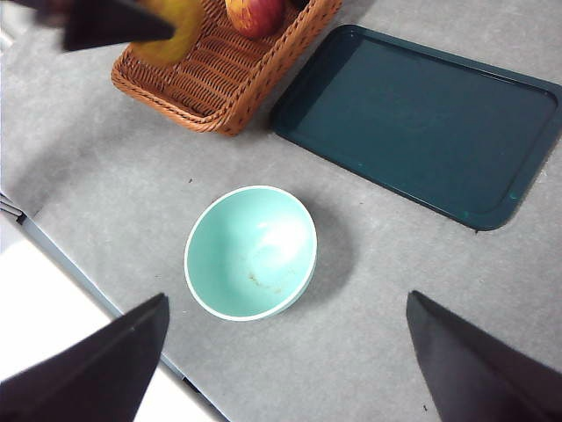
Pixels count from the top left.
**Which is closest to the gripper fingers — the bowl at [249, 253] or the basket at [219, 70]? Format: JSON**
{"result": "bowl"}

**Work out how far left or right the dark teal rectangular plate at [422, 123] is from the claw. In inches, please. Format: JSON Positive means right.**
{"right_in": 5.3}

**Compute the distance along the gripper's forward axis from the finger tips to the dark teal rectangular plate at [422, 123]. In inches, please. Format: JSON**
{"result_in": 11.6}

